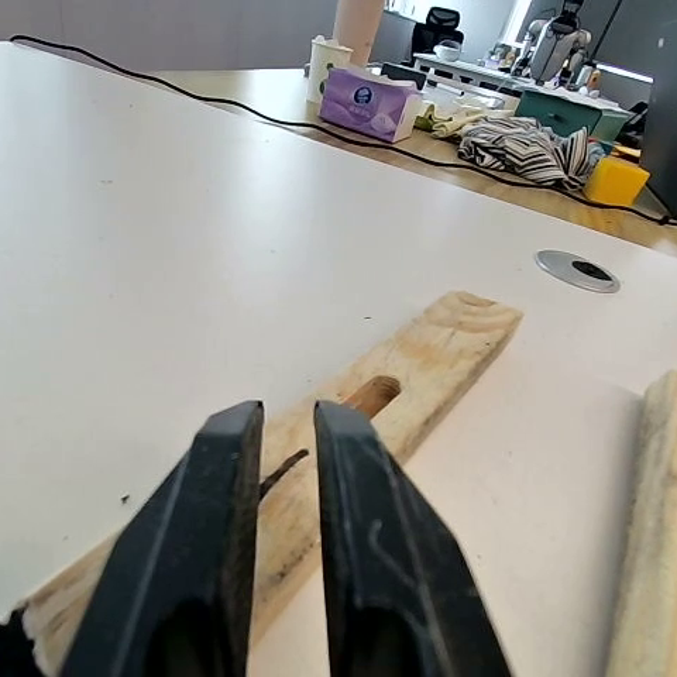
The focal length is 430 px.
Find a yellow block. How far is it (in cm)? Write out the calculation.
Pixel: (618, 182)
Endpoints: (593, 171), (638, 195)
Span in pixels = √((638 - 593)² + (195 - 171)²) = 51 px
Actual span ≈ 6.2 cm
Depth = focal length × actual span / span in pixels = 430 × 6.2 / 51 = 52.3 cm
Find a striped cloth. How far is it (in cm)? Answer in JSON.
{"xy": [521, 147], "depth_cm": 57.2}
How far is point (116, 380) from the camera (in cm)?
15.8
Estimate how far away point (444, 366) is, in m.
0.171
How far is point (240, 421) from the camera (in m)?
0.082
